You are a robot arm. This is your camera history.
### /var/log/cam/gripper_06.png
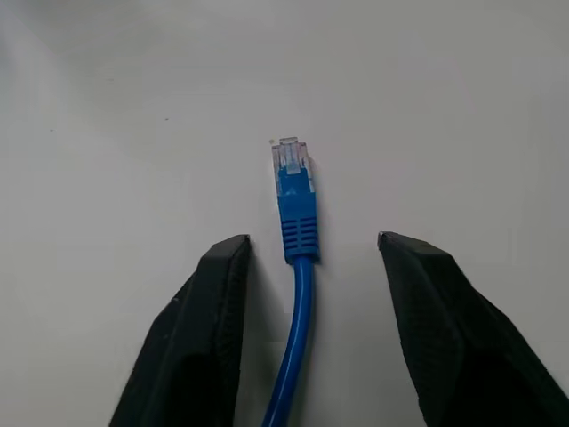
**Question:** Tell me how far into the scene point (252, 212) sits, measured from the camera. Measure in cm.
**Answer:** 11.2

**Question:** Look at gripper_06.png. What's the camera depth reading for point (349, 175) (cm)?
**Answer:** 12.0

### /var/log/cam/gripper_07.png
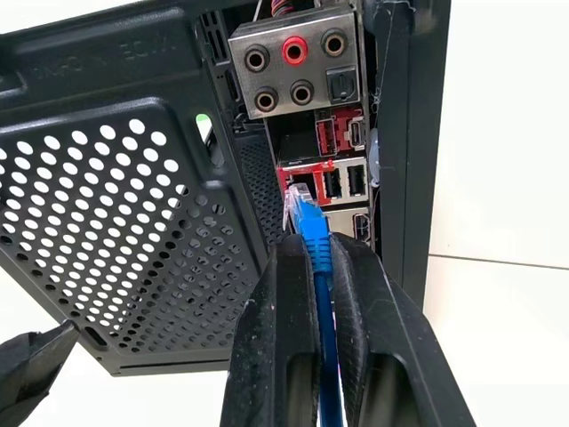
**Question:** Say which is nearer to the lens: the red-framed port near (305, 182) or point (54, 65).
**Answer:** point (54, 65)

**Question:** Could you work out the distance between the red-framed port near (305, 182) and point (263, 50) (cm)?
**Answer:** 5.0

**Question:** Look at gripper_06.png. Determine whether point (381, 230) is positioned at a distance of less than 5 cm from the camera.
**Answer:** no

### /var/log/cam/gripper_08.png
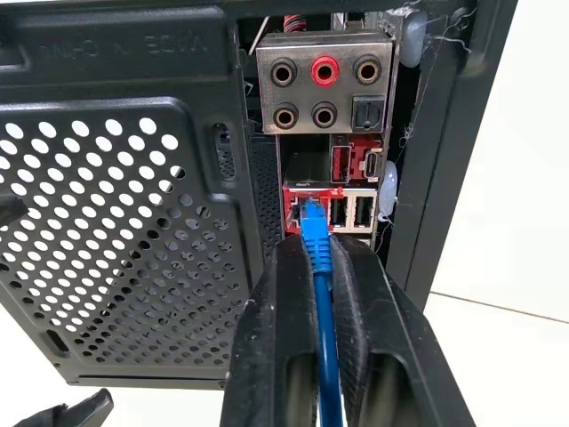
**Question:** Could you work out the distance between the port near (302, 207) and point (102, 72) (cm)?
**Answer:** 7.1

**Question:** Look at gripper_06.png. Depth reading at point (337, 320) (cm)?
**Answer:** 9.4

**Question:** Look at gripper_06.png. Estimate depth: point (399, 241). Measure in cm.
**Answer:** 9.1

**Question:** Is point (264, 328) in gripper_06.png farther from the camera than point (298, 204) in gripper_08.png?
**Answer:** no

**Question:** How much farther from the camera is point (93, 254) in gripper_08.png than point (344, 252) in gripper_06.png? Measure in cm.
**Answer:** 3.5

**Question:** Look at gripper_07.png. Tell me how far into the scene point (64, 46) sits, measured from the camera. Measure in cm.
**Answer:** 9.9

